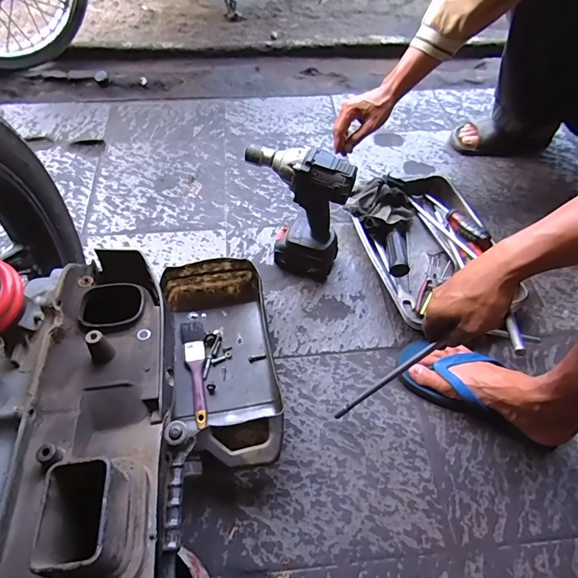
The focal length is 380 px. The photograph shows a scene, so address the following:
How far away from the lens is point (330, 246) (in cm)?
70.6

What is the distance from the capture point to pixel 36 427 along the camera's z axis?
272mm

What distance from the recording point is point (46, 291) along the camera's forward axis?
13.54 inches

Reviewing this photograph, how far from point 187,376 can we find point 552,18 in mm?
922

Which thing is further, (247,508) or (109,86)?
(109,86)

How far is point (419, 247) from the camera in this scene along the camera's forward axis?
0.796 meters

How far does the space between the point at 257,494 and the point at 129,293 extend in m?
0.366

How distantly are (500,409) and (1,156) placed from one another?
725 millimetres

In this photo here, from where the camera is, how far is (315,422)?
61.2 centimetres

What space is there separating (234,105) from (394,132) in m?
0.440

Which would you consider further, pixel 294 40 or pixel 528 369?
pixel 294 40

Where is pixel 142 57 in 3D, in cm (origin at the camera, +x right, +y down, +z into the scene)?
(-48.1, -75.6, 124.2)

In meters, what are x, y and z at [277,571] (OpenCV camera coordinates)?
(-0.016, 0.375, 0.506)

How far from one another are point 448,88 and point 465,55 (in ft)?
0.985

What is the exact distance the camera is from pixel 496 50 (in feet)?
4.239

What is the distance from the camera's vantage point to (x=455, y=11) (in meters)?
0.671

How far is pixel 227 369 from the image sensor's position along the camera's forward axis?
647 millimetres

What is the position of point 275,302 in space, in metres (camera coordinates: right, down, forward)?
(-0.027, 0.025, 0.723)

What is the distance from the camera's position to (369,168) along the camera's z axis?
930 mm

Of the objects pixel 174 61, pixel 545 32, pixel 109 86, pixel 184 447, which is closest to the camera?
pixel 184 447

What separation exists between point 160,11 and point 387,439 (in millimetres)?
1674

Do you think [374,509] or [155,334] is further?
[374,509]

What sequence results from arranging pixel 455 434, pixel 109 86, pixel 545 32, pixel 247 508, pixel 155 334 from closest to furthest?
pixel 155 334, pixel 247 508, pixel 455 434, pixel 545 32, pixel 109 86
